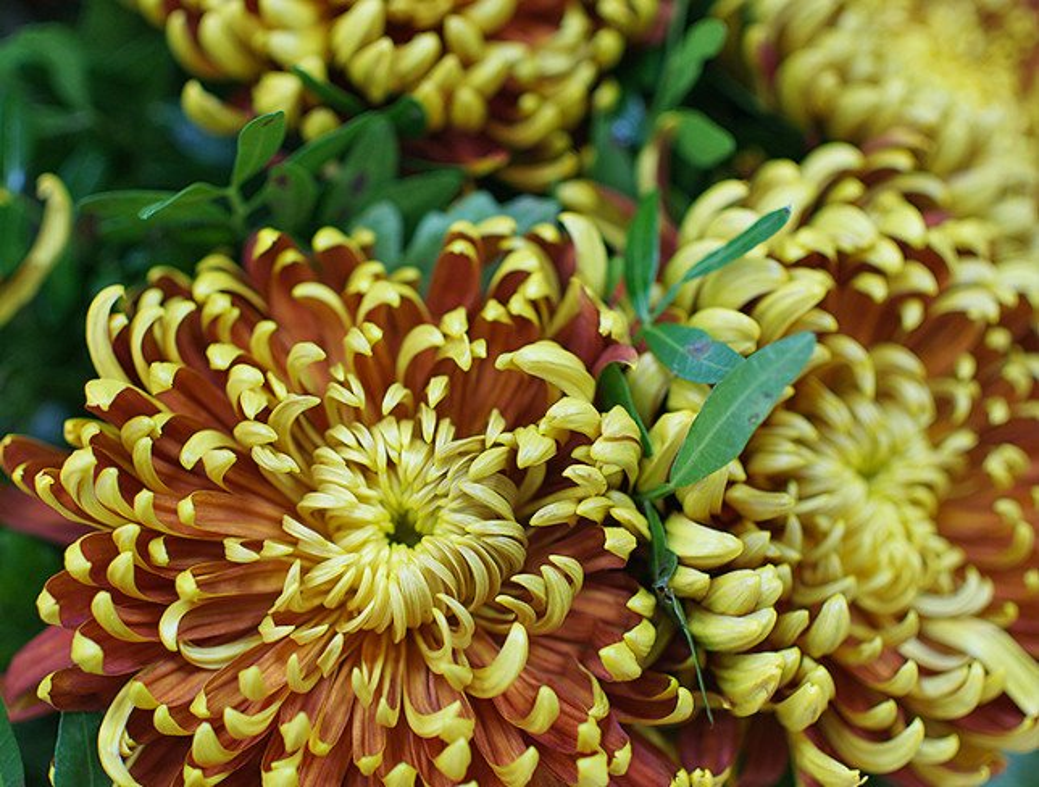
**Question:** Next: overall length of the flower center at (870, 481). Answer in a sentence.
**Answer:** I make the flower center at (870, 481) about 0.038 meters.

**Question:** Estimate the camera's range to the flower center at (870, 481). Tell me briefly.
**Answer:** Around 0.282 meters.

